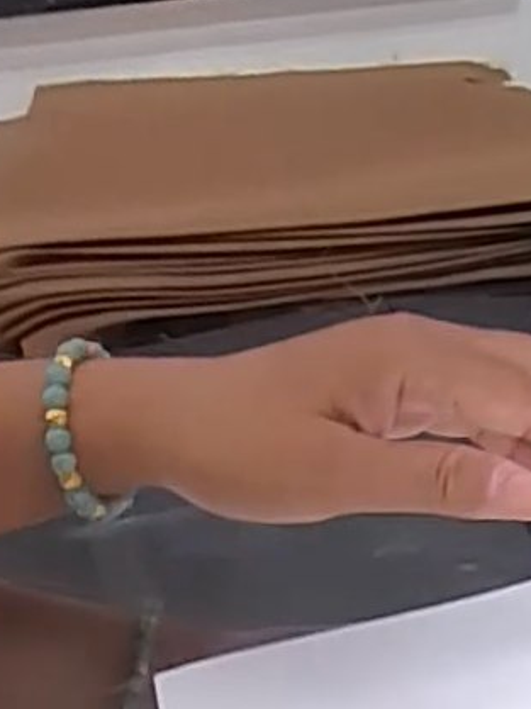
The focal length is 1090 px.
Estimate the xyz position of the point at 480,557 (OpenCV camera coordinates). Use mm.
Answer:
(79, 74, 395)

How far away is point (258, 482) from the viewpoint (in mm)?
303

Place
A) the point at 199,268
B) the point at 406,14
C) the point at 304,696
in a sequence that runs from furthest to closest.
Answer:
1. the point at 406,14
2. the point at 199,268
3. the point at 304,696

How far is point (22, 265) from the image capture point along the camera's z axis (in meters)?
0.505

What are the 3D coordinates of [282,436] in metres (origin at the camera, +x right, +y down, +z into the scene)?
(0.005, 0.023, 0.300)

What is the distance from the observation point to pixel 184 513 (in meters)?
0.416

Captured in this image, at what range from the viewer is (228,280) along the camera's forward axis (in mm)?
519

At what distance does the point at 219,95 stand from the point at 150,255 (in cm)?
29.5

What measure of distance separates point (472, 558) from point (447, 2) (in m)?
0.566

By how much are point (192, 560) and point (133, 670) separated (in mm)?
49

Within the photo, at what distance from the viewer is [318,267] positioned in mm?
526

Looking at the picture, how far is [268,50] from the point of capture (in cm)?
78.9

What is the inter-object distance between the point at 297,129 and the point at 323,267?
28.3 cm

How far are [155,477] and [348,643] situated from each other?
0.097m

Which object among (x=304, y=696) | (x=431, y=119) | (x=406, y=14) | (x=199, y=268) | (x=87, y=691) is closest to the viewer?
(x=304, y=696)

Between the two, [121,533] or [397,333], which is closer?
[397,333]

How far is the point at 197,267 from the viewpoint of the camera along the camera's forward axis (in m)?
0.514

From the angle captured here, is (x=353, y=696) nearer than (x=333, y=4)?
Yes

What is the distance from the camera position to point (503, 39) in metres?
0.860

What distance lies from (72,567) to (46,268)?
14.6 cm

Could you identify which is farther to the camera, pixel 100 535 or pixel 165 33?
pixel 165 33

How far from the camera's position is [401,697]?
35.5cm

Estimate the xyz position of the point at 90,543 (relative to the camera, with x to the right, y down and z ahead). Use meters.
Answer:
(-0.068, 0.074, 0.426)
